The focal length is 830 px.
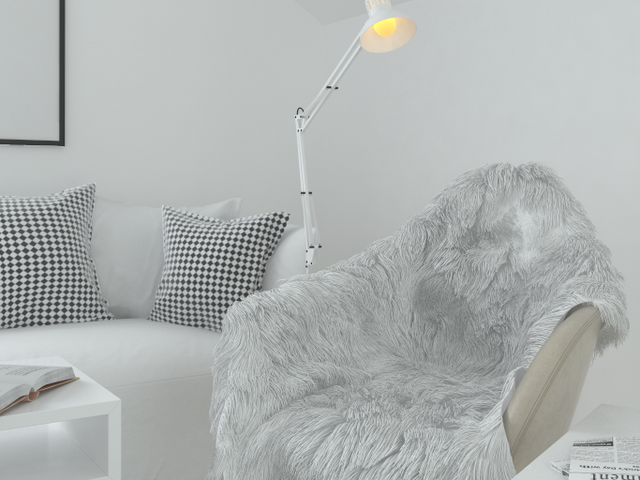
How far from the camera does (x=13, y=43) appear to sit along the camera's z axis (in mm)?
3096

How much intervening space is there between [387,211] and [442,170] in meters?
0.39

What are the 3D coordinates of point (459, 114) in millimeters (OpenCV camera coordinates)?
(507, -454, 2974)

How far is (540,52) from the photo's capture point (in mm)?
2620

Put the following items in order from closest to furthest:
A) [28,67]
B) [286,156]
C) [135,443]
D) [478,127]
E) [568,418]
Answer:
[568,418]
[135,443]
[478,127]
[28,67]
[286,156]

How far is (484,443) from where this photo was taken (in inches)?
53.9

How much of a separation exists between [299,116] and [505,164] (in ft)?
1.97

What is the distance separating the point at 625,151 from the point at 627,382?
0.67m

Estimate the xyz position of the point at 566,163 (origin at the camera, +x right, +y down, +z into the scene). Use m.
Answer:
(0.77, -0.24, 2.54)

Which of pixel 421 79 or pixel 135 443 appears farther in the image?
pixel 421 79

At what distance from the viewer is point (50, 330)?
2.52 m

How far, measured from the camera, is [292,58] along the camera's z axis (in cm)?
370

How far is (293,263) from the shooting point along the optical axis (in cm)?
261

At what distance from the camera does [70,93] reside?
3.22 metres

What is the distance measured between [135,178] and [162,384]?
49.0 inches

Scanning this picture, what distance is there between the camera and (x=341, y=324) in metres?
1.87

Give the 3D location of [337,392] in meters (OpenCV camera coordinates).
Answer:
(0.04, 0.31, 1.72)

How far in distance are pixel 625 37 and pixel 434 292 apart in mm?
994

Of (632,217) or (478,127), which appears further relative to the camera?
(478,127)

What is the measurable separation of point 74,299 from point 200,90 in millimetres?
1178

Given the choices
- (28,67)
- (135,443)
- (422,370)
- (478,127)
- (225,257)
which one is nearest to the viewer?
(422,370)

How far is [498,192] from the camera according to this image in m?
2.01

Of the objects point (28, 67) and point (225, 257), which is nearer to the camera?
point (225, 257)
